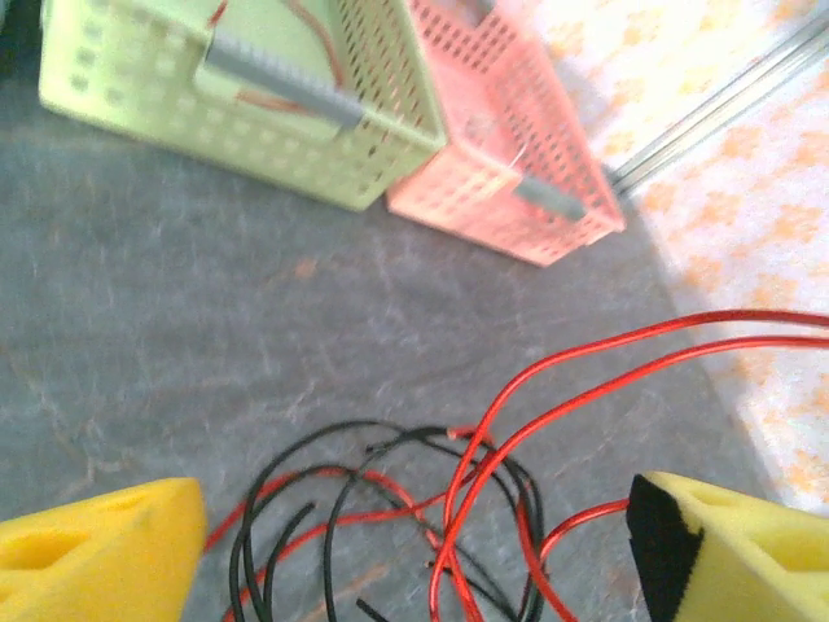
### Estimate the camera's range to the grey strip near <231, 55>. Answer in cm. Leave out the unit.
22.6

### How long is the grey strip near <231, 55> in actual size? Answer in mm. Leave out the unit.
78

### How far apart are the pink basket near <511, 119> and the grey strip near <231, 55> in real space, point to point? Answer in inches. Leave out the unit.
16.1

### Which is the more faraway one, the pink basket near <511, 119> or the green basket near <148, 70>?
pink basket

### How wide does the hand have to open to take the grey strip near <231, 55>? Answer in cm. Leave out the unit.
1.5

